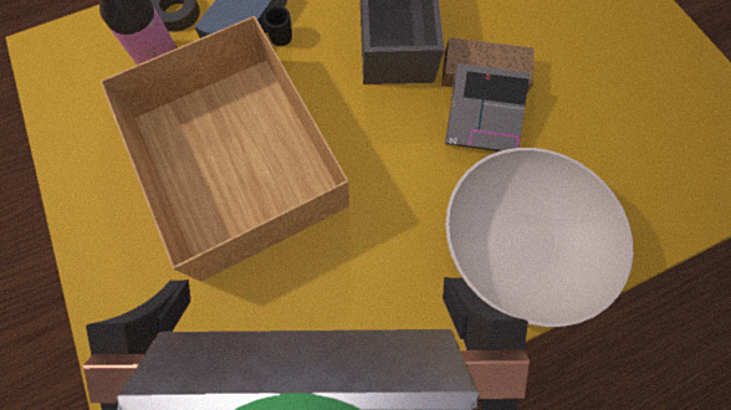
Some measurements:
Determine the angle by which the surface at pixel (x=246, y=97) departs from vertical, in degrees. around 90°
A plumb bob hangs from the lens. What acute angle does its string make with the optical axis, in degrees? around 18°
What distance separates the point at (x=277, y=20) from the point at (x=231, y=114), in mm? around 138 mm
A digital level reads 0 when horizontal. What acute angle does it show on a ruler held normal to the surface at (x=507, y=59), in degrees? around 90°
